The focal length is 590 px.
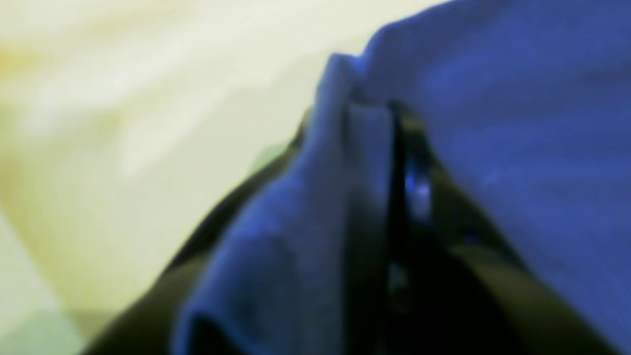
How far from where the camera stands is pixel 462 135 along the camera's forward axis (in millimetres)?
148

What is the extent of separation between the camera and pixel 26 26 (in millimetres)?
155

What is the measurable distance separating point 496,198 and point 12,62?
5.00 inches

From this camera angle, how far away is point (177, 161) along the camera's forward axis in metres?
0.15

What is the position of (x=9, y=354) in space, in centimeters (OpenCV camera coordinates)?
(-7.1, 4.1, 14.1)

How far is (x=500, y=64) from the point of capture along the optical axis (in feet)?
0.50

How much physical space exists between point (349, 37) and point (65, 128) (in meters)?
0.08

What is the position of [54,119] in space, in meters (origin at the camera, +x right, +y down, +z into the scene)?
(-0.065, -0.015, 0.152)

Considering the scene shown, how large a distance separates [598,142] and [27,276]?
0.491 feet

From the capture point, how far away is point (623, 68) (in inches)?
6.21

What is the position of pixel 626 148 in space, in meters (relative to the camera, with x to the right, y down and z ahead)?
(0.085, -0.008, 0.156)

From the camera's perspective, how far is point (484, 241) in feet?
0.28

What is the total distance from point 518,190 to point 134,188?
97 mm

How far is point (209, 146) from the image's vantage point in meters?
0.16

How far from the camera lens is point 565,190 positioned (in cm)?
15.0

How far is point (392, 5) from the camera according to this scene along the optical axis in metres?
0.17

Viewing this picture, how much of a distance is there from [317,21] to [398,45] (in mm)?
26
